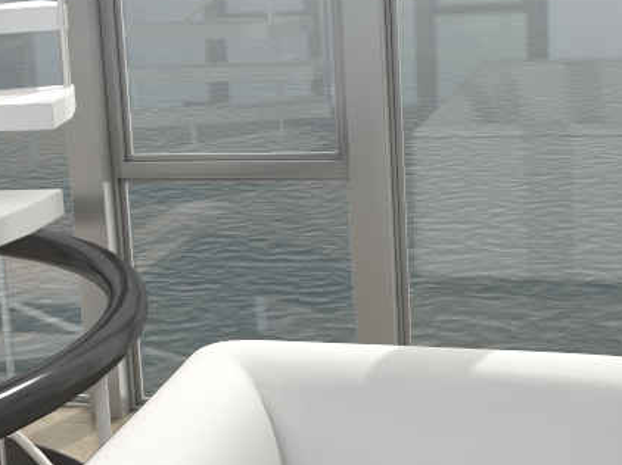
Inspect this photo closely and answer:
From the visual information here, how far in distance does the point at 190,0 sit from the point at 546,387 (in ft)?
6.68

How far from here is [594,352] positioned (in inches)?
157

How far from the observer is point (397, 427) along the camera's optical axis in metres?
2.50

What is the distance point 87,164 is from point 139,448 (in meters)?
2.06

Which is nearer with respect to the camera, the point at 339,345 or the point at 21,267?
the point at 339,345

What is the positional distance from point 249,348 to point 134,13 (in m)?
1.74

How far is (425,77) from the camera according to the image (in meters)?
3.92

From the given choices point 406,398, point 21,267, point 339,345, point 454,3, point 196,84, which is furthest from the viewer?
point 21,267

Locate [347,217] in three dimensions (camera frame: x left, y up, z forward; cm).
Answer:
(-11, 5, 408)

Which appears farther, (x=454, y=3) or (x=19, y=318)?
(x=19, y=318)

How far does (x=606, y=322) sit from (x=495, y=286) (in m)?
0.34

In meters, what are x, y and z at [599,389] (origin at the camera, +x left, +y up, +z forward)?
(-0.53, -0.29, 2.45)

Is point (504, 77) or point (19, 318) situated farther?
point (19, 318)

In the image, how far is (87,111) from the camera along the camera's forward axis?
161 inches

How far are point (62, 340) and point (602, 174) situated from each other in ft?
6.11

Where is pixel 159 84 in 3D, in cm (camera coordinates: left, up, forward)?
(48, 47, 413)

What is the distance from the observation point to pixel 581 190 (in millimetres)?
3892

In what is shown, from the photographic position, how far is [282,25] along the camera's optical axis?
157 inches

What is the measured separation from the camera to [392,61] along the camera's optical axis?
3.93 m

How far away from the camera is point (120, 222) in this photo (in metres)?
4.24

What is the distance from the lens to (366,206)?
394 cm

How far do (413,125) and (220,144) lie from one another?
2.04 ft

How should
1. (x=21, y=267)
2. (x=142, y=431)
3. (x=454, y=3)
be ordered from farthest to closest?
(x=21, y=267)
(x=454, y=3)
(x=142, y=431)
